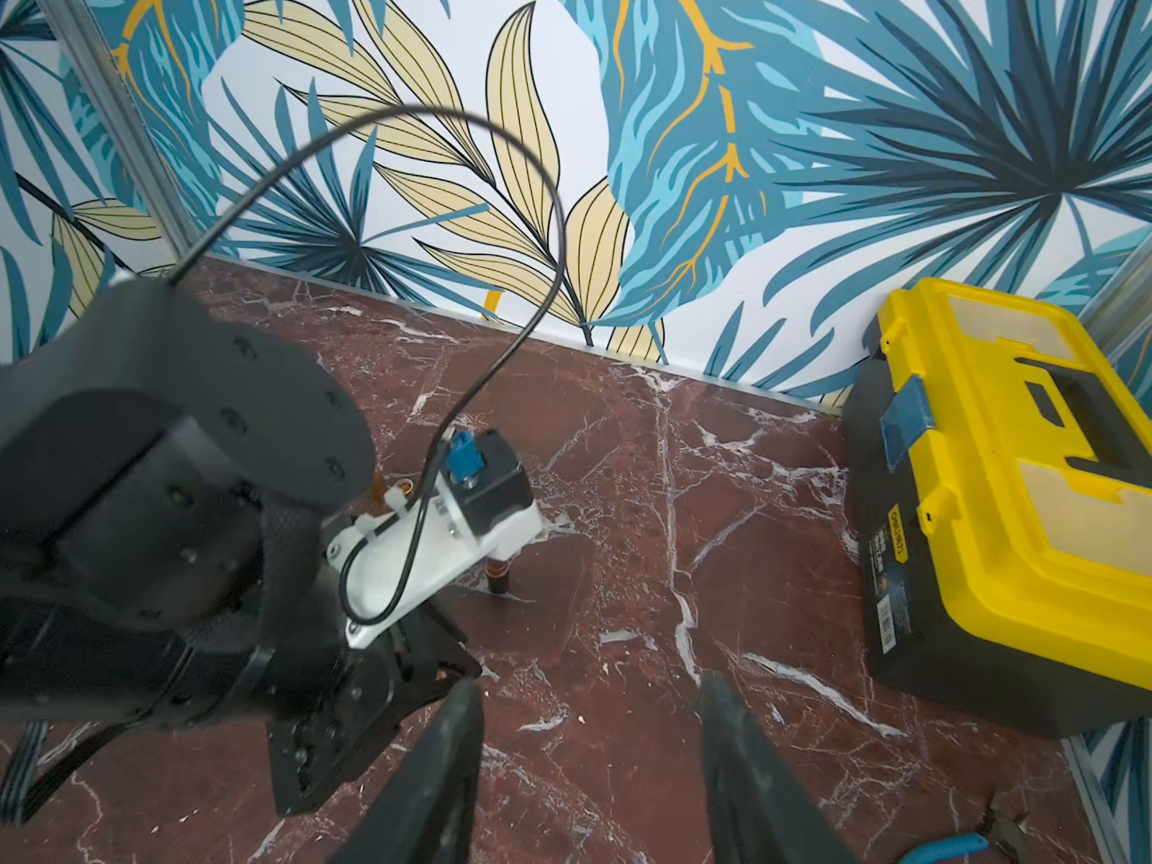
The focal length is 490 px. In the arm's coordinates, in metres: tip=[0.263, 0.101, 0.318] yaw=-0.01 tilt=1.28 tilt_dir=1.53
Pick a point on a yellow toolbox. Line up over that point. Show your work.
Yellow toolbox: at (1031, 487)
Going straight down, the gripper lands: below the image
Gap right in the image ~ 0.300 m
Gap up in the image ~ 0.174 m
Image right, in the arm's axes = (cos(yaw), sin(yaw)) = (cos(-0.01), sin(-0.01)) = (1.000, -0.010)
Image up, in the arm's axes = (-sin(yaw), cos(yaw)) = (0.010, 1.000)
Move = gap right * image right + gap up * image up = 0.300 * (1.000, -0.010) + 0.174 * (0.010, 1.000) = (0.302, 0.171) m
New position = tip + move = (0.263, 0.101) + (0.302, 0.171) = (0.565, 0.272) m
Distance to move = sqrt(0.302**2 + 0.171**2) = 0.347 m
Lined up already (within 0.02 m)? 0.347 >= 0.02, so no
